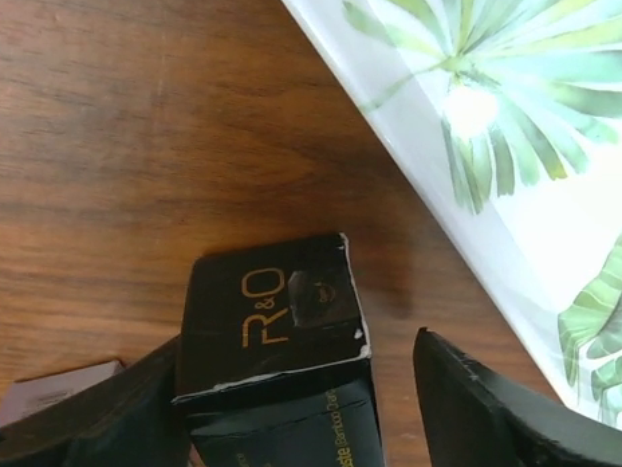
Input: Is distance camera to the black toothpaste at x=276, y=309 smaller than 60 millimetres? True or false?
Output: false
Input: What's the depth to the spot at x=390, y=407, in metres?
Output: 0.181 metres
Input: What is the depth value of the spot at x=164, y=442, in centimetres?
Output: 10.8 centimetres
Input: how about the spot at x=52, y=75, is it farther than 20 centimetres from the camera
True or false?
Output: false
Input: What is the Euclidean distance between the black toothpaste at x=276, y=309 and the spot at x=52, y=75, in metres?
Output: 0.069 metres
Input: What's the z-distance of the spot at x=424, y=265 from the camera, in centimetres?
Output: 14.8 centimetres
